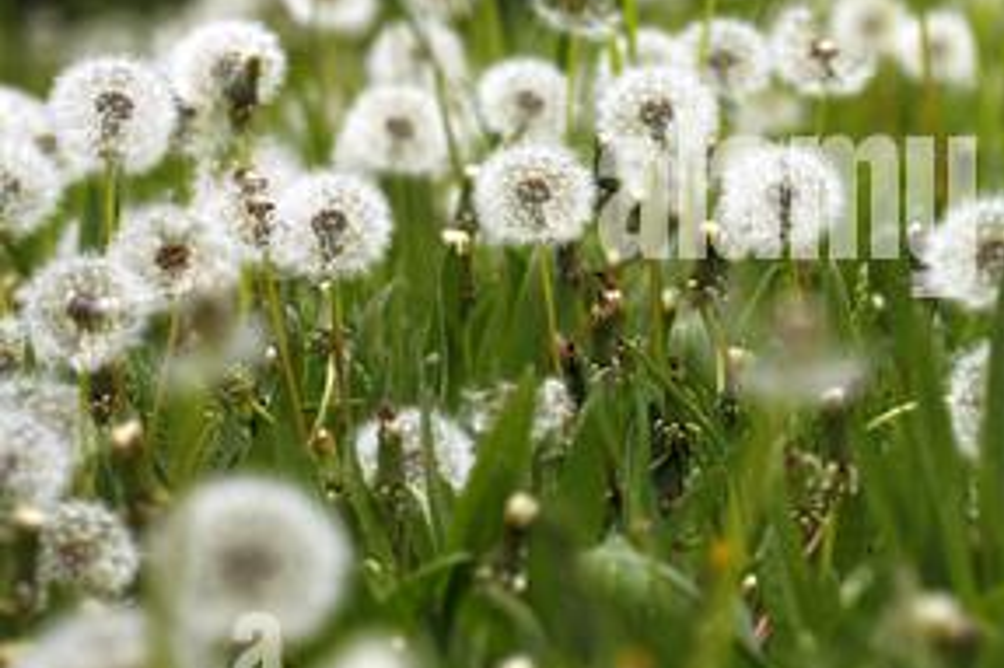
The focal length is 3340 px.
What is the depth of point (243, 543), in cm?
76.4
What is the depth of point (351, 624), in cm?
86.0
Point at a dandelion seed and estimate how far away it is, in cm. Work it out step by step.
Position in the image: (250, 557)
Endpoints: (152, 550), (348, 564)
Span in the image = √((348 − 152)² + (564 − 550)²) = 196 px
Physical span ≈ 4.5 cm
Depth = focal length × physical span ÷ span in the image = 3340 × 4.5 ÷ 196 = 76.7 cm
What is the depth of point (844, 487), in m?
0.93
